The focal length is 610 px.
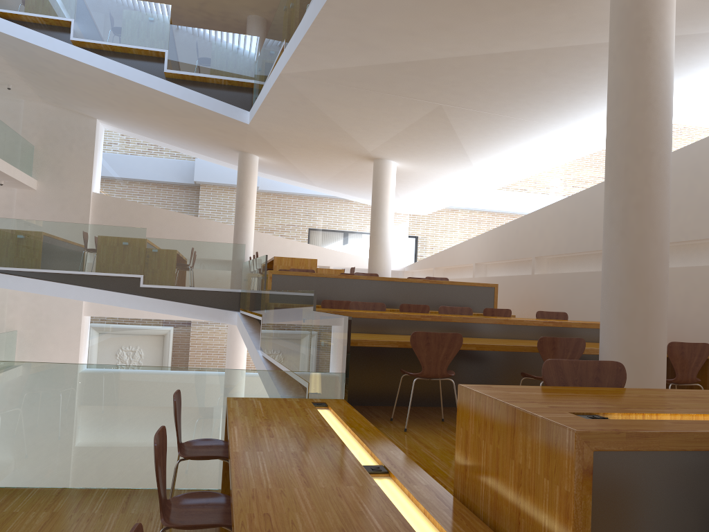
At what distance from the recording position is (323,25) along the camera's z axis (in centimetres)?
573

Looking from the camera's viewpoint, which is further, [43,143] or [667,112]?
[43,143]

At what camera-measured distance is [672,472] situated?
1.55 meters

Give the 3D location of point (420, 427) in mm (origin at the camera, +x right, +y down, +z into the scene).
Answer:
(472, 1155, 4385)

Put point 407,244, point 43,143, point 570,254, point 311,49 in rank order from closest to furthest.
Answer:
point 311,49
point 570,254
point 43,143
point 407,244

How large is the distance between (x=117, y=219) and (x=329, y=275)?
8084mm

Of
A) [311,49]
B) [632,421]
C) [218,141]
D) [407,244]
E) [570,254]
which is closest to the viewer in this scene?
[632,421]

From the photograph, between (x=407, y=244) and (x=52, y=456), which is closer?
(x=52, y=456)

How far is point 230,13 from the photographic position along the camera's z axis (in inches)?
521

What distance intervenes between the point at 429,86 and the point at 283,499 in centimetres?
600

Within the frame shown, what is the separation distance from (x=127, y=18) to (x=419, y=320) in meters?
7.87

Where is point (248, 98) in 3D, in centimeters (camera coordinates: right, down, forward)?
(-185, -294, 1076)

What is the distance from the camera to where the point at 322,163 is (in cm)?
1251

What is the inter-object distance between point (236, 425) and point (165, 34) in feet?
29.2

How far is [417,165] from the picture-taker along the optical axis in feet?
36.8

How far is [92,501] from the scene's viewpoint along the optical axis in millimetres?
3616

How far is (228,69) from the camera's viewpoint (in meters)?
10.4

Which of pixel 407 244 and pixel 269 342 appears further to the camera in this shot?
pixel 407 244

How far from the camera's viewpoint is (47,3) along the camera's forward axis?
986 cm

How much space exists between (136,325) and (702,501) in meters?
14.2

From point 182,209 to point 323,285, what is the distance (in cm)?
782

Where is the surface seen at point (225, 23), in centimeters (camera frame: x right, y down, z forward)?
(-289, -544, 1375)

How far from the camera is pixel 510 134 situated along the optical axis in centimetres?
859
